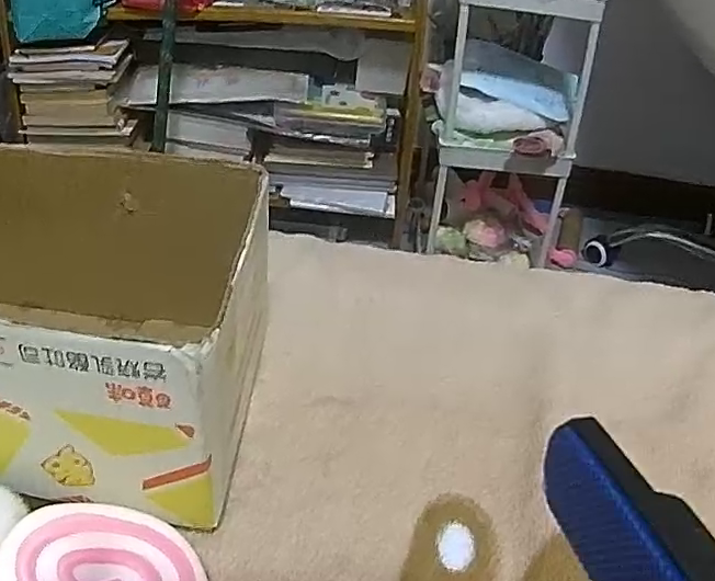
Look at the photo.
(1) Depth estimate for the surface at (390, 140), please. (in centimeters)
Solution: Roughly 112 centimeters.
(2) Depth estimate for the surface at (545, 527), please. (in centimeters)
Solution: Roughly 31 centimeters.
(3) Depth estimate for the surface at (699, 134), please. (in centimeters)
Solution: Roughly 129 centimeters.
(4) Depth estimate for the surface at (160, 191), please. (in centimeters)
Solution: Roughly 34 centimeters.
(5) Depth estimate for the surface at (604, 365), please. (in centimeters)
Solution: Roughly 41 centimeters.
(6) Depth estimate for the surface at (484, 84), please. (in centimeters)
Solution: Roughly 91 centimeters.
